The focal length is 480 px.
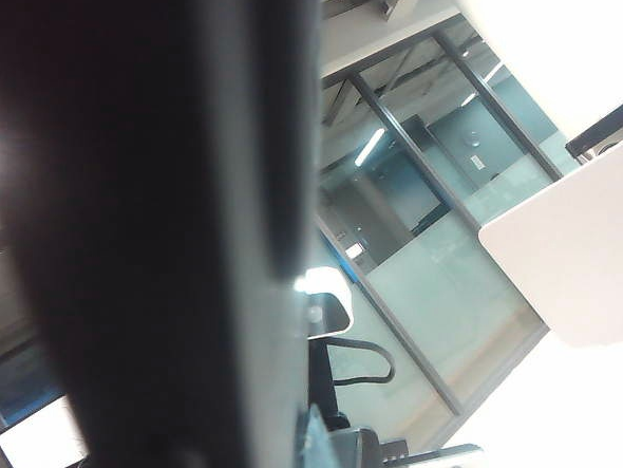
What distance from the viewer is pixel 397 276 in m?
3.572

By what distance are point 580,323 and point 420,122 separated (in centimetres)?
325.3

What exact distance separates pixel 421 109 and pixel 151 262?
13.854 ft

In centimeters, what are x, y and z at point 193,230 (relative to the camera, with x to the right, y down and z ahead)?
(-1.6, 0.0, 6.6)

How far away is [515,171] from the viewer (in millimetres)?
4103

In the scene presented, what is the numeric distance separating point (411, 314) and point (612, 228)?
9.164 ft

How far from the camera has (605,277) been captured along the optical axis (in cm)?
85.3

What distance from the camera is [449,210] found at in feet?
12.610

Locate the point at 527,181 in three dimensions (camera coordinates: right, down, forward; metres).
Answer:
(1.860, -0.455, 4.102)

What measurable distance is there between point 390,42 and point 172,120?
3.852 m

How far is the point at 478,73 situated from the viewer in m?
4.140

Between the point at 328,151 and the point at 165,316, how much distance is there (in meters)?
3.752

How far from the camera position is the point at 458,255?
3.747 meters

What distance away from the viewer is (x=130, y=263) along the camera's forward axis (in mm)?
65

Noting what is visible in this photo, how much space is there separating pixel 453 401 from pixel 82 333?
358.5 centimetres

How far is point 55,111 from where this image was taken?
0.059 metres

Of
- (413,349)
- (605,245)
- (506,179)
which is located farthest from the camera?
(506,179)

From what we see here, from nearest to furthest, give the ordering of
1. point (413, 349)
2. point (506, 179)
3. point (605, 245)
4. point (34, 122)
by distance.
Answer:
1. point (34, 122)
2. point (605, 245)
3. point (413, 349)
4. point (506, 179)

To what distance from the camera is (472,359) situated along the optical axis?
3.512 metres

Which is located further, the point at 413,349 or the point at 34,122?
the point at 413,349

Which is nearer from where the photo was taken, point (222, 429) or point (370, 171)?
point (222, 429)

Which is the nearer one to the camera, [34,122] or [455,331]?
[34,122]

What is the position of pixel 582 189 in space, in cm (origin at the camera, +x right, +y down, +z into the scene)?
(44.9, -7.4, 78.8)
